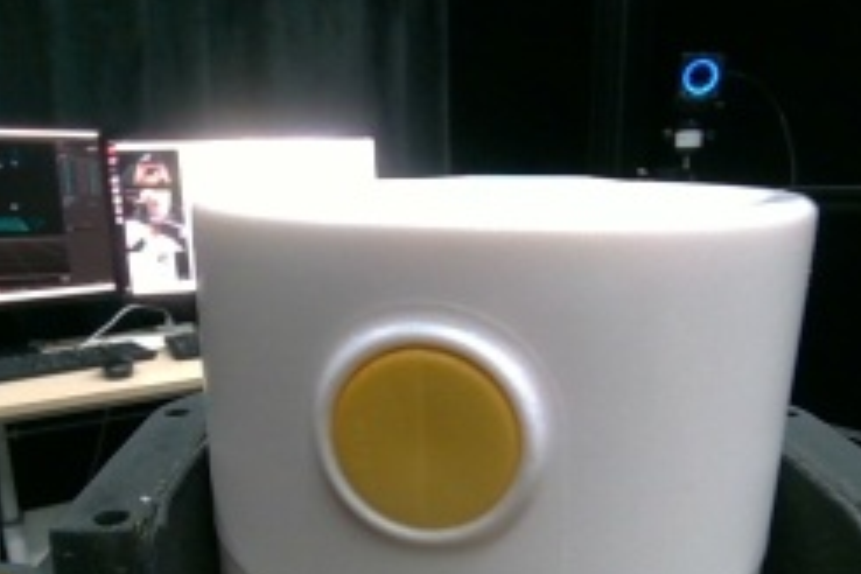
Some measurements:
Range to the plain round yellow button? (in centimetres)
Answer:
Around 6.0 centimeters
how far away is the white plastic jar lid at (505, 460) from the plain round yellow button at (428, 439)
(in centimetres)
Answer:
Around 0.6 centimeters
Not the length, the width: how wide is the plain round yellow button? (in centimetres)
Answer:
Around 1.6 centimeters
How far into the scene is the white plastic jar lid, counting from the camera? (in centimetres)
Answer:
Around 5.9 centimeters
